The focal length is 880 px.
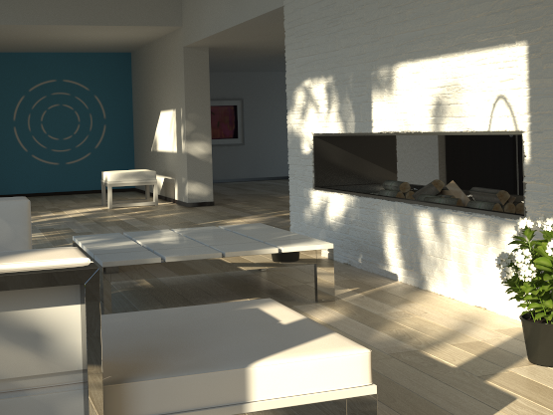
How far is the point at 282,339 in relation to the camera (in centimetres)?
236

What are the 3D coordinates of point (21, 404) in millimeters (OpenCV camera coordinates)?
(-556, 427, 1967)

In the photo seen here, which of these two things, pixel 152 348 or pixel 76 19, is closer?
pixel 152 348

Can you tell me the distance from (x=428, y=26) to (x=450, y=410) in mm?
2469

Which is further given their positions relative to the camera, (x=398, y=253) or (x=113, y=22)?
(x=113, y=22)

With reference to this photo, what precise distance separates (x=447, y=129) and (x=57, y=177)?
32.5ft

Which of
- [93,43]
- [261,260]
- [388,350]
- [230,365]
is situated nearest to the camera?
[230,365]

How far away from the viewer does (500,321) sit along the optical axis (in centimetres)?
414

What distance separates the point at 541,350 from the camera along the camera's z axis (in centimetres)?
337

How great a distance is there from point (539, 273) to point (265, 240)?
5.92 feet

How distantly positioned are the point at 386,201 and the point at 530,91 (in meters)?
1.58

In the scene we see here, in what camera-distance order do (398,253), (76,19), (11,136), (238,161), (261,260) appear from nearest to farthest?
1. (261,260)
2. (398,253)
3. (76,19)
4. (11,136)
5. (238,161)

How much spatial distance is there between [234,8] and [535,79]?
16.8ft

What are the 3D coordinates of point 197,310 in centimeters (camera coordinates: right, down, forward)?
(-25, 32, 278)

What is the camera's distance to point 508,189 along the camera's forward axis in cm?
916

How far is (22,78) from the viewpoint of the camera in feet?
43.6

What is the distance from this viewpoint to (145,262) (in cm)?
439

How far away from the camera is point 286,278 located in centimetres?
551

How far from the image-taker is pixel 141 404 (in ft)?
6.75

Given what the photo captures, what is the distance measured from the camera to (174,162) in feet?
37.2

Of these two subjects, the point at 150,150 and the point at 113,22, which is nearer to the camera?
the point at 113,22

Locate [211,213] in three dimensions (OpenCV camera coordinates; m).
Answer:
(-0.73, 0.06, 9.91)

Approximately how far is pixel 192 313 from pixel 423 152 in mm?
6676
